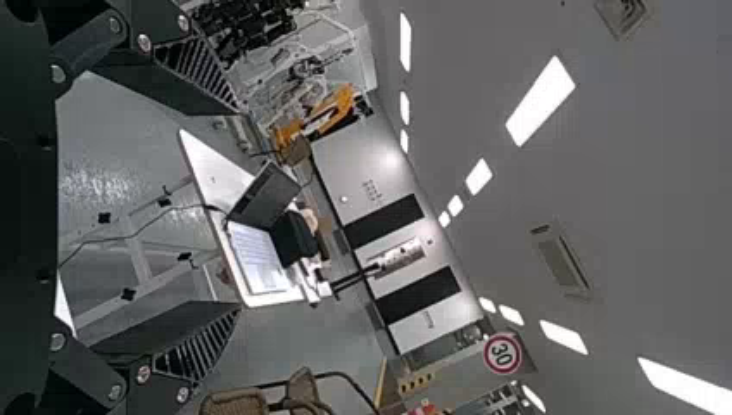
In this image, the depth of the spot at (446, 391) is roughly 7.41 meters.
Between the spot at (114, 251) and the spot at (646, 118), the one more in the foreground is the spot at (114, 251).
The spot at (584, 386) appears at a camera distance of 5.15 meters.
Of the spot at (579, 137) and the spot at (277, 71), the one farther from the camera is the spot at (277, 71).
The spot at (656, 118) lies at roughly 2.07 meters from the camera.
Measured point to point, the spot at (114, 251) and the spot at (579, 137) are 3.06 meters apart.
The real-world distance between the spot at (584, 386) and the spot at (656, 118) is approximately 4.51 meters.
